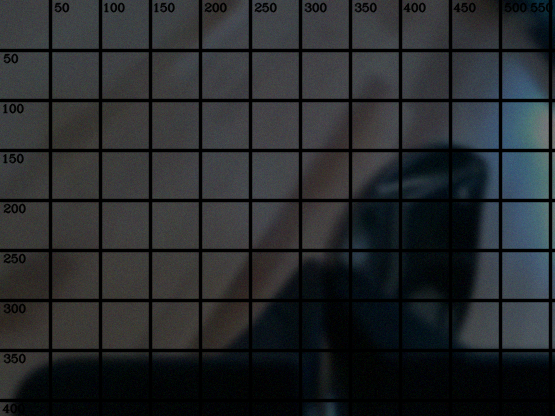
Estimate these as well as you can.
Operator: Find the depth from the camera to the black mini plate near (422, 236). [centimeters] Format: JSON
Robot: {"value_cm": 12.4}
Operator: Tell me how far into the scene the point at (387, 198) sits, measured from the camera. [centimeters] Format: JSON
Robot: {"value_cm": 11.6}
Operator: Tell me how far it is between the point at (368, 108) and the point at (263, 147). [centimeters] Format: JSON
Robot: {"value_cm": 8.8}
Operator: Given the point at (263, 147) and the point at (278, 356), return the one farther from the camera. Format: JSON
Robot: {"value": "point at (263, 147)"}
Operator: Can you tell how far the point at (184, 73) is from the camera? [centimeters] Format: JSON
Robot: {"value_cm": 18.7}
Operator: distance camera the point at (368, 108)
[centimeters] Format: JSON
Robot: {"value_cm": 24.6}
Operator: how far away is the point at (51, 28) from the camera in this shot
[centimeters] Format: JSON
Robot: {"value_cm": 16.2}
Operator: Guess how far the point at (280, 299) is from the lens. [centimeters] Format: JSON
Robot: {"value_cm": 7.7}
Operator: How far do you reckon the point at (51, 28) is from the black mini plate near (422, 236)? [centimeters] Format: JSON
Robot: {"value_cm": 17.3}
